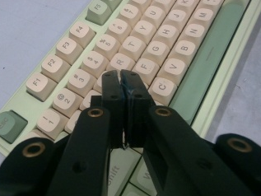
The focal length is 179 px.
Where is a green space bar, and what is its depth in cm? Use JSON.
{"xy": [212, 54], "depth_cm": 13.1}
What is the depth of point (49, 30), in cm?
21.4
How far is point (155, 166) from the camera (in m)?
0.074
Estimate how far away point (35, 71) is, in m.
0.149
